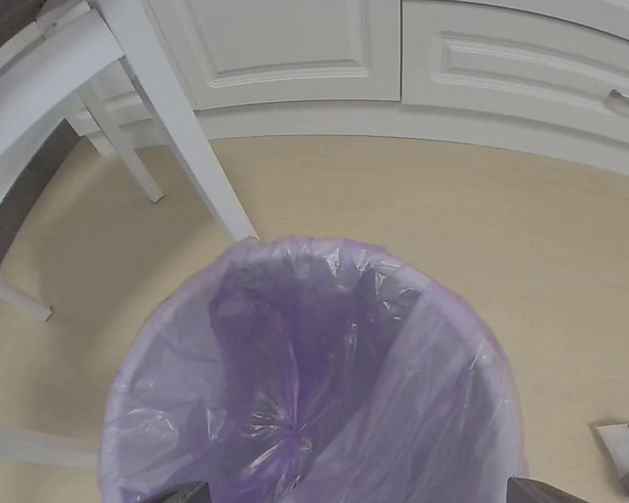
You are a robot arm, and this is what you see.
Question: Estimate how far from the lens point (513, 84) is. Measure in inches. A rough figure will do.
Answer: 18 in

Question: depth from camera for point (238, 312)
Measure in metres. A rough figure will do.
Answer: 0.21 m

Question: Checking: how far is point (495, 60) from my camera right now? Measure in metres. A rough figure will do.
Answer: 0.44 m

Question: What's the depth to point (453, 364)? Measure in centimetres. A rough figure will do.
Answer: 15 cm

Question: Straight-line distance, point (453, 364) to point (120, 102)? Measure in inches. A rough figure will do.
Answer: 33 in

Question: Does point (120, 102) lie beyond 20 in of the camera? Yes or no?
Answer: Yes

